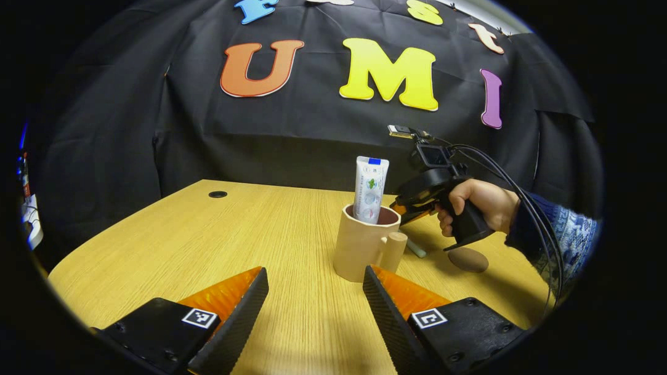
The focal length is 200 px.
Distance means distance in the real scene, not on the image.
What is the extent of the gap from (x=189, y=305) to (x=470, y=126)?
33.66 inches

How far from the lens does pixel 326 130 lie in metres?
0.57

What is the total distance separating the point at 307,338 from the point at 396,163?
58.9 centimetres

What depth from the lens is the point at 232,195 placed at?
469 millimetres

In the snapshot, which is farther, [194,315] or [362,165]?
[362,165]

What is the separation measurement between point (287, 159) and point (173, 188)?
48.0cm

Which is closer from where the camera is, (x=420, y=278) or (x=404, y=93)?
(x=420, y=278)

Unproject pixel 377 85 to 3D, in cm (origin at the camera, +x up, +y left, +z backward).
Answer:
(36.9, -14.6, -54.4)

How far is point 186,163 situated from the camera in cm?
56.1

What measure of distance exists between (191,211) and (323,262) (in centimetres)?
30.2

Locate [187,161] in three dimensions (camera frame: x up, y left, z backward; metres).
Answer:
(0.113, 0.519, -0.559)

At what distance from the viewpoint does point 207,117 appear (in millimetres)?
526

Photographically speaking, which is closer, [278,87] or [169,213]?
[169,213]

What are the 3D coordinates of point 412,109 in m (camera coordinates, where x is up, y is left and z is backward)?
(0.290, -0.265, -0.567)

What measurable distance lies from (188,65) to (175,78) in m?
0.07

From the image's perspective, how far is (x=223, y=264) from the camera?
0.21 metres

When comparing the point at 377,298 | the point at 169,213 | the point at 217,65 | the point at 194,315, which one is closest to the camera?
the point at 194,315

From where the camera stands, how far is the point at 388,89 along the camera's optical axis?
0.55m

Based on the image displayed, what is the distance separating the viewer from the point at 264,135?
558mm

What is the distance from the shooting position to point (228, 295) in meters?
0.09

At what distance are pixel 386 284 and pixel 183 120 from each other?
77.1 centimetres

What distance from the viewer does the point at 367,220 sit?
0.797 feet

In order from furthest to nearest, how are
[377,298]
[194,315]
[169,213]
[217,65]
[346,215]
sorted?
[217,65], [169,213], [346,215], [377,298], [194,315]
